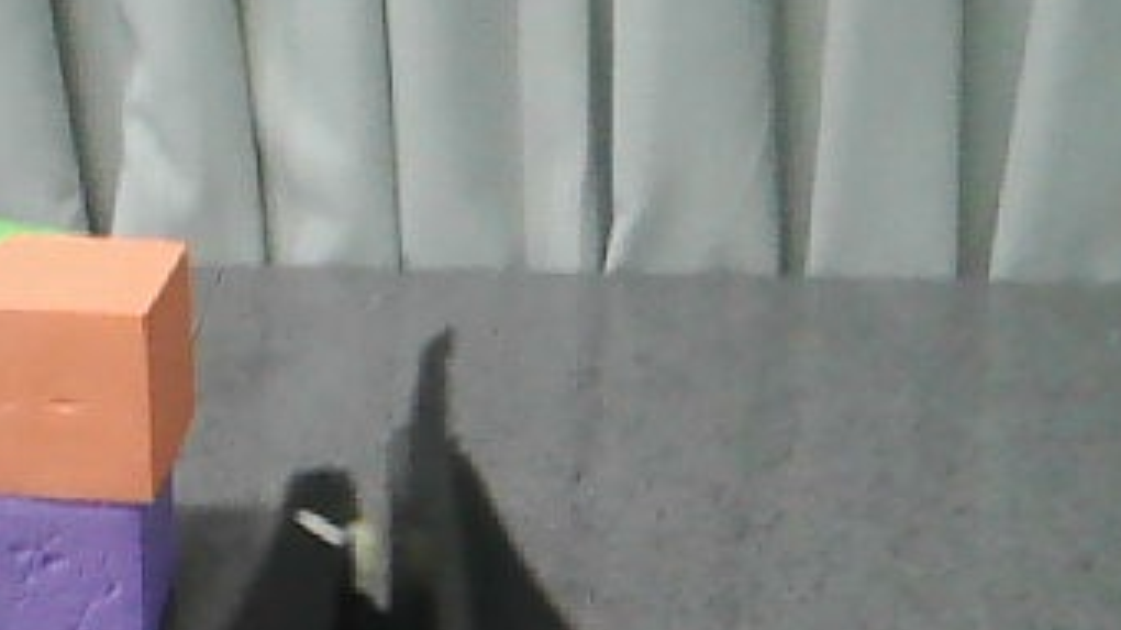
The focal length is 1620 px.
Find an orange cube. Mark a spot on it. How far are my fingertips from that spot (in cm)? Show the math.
Where the fingertips would meet: pixel (397, 589), depth: about 11.7 cm
Orange cube: pixel (60, 328), depth: about 46.7 cm
Forward = object depth - fingertip depth = 46.7 - 11.7 = 35.0 cm
Right of the fingertips: about -8.8 cm
Down from the fingertips: about 2.1 cm
Straight-line distance = sqrt(forward^2 + right^2 + down^2) = sqrt(35.0^2 + (-8.8)^2 + 2.1^2) = 36.2 cm
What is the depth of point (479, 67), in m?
0.801
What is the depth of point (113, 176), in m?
0.843
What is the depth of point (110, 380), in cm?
47.1
